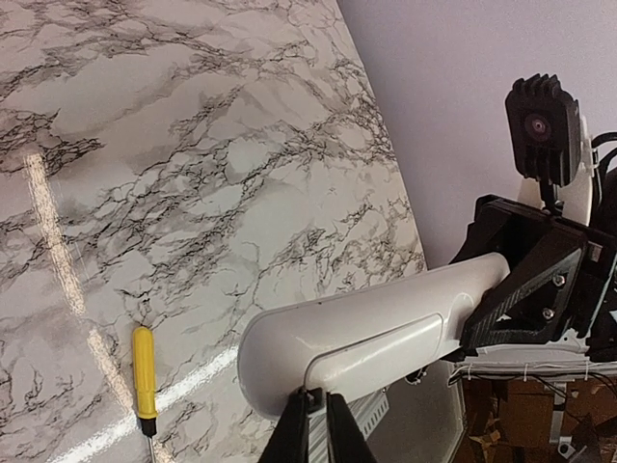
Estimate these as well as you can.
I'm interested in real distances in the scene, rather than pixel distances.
Prompt: Please give distance of pixel (336, 23) from pixel (76, 380). Round it.
Response: about 73 cm

Prompt: Please give distance of pixel (393, 306) from pixel (402, 363). Round it.
Response: about 2 cm

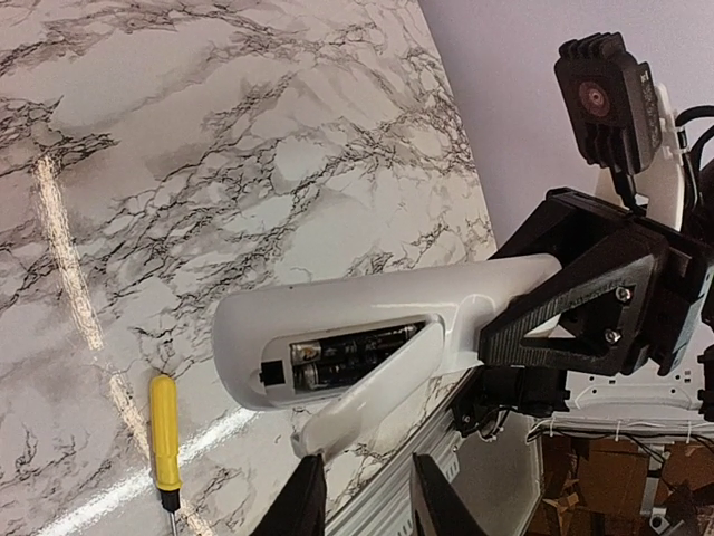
Prompt: Please give distance of pixel (607, 290) from pixel (89, 179). Round it.
Response: about 30 cm

Prompt: Please give distance of pixel (605, 38) from pixel (391, 265). Round it.
Response: about 34 cm

